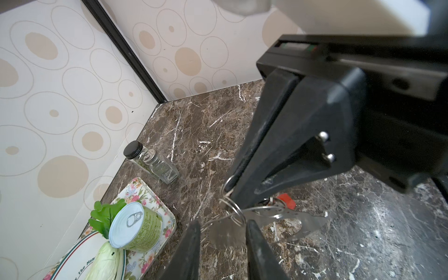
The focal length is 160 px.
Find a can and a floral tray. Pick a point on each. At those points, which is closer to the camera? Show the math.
Can: pixel (136, 226), depth ≈ 28.3 cm
Floral tray: pixel (137, 191), depth ≈ 41.8 cm
Compare the depths: 28.3 < 41.8
Closer to the camera: can
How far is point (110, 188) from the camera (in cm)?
46.9
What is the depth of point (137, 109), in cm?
64.5
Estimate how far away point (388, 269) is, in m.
0.192
